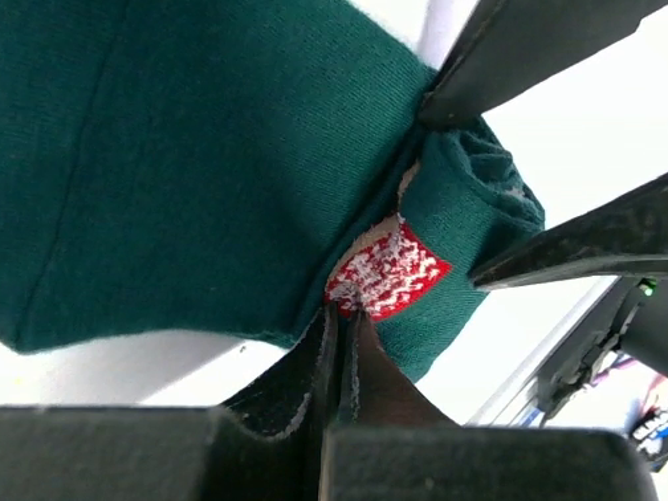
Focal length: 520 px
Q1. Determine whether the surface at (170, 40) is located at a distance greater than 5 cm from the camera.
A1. yep

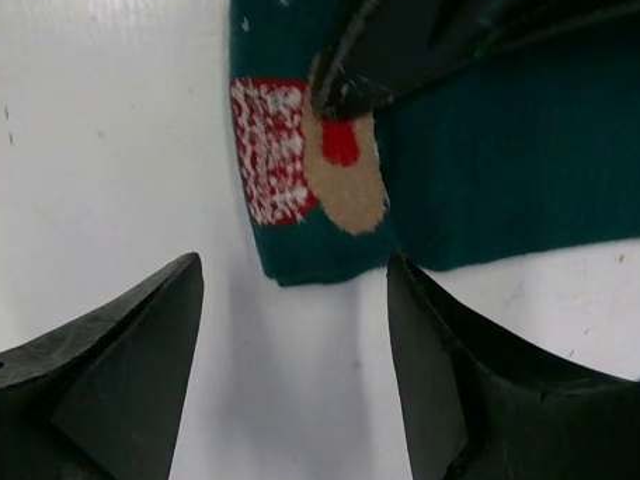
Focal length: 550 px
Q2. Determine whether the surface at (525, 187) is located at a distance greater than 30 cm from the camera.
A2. nope

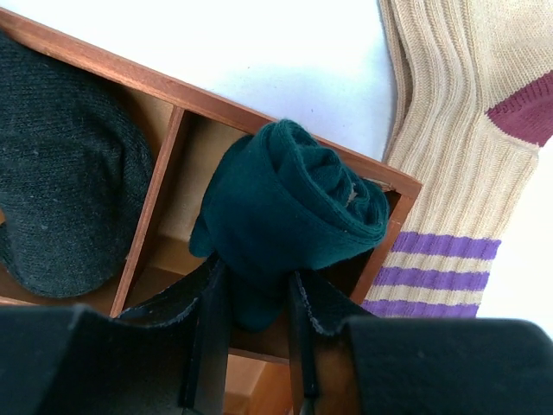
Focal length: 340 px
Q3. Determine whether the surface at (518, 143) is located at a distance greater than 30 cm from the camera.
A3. nope

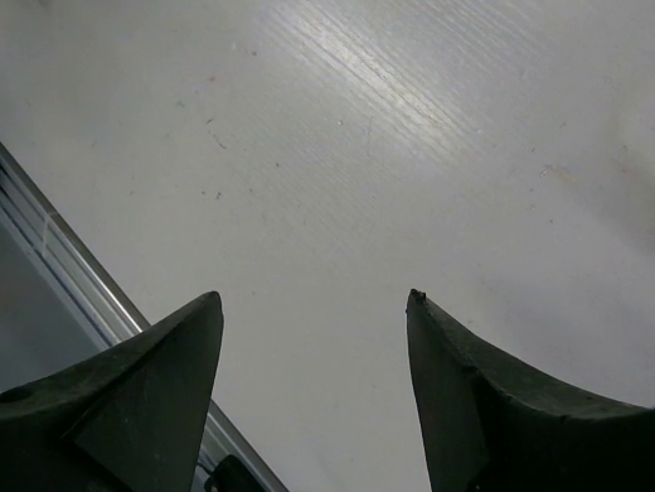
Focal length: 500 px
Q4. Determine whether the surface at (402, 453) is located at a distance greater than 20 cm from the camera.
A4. yep

